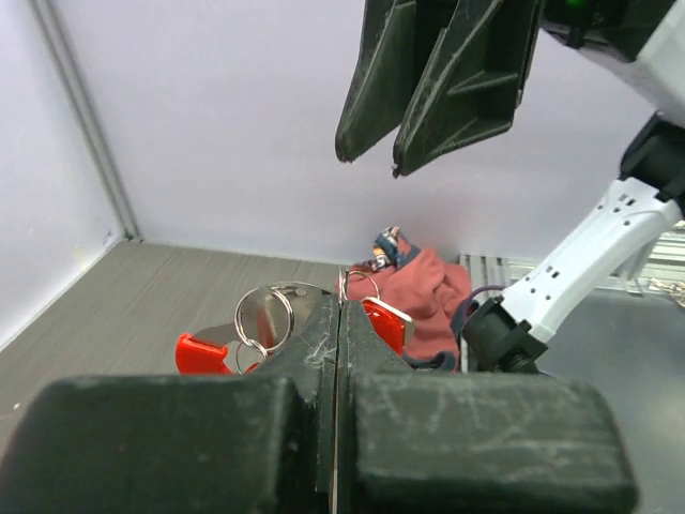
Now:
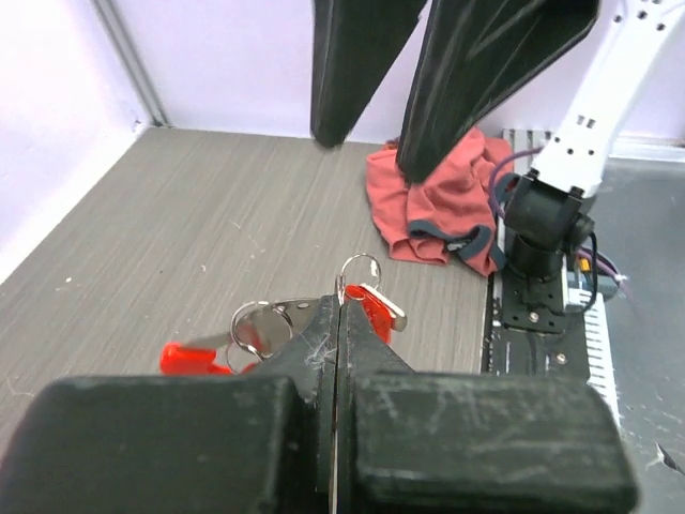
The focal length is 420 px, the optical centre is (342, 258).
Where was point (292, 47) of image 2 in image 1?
[268, 177]
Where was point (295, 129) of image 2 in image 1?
[265, 247]
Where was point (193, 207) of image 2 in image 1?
[161, 325]
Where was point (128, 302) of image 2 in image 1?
hidden
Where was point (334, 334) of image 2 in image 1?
on the gripper
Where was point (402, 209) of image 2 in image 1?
hidden
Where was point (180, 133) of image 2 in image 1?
[152, 246]
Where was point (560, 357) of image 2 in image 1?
hidden
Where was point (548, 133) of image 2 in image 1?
[499, 260]
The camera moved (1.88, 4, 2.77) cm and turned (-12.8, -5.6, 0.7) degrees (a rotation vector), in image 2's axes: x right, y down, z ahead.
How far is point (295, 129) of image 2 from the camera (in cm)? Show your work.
Match in image 1: (265, 247)
Lens distortion: small
With the camera's turn undone = (265, 247) rotated by (12.8, 5.6, -0.7) degrees = (305, 152)
Shift in y = 152 - 129 = 23 px
Pixels from centre = 152 - 258 = -106 px
Depth = (focal length · move down - pixels from centre · move ahead) / shift = (420 · 4 - (-106) · 2.77) / 23 = (1680 - (-293.62)) / 23 = 1973.62 / 23 = 85.8 cm
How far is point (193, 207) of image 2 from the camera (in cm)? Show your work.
Match in image 1: (161, 325)
Lens distortion: small
With the camera's turn undone = (161, 325) rotated by (12.8, 5.6, -0.7) degrees = (210, 232)
Shift in y = 232 - 207 = 25 px
Pixels from centre = 232 - 258 = -26 px
Depth = (focal length · move down - pixels from centre · move ahead) / shift = (420 · 4 - (-26) · 2.77) / 25 = (1680 - (-72.02)) / 25 = 1752.02 / 25 = 70.1 cm
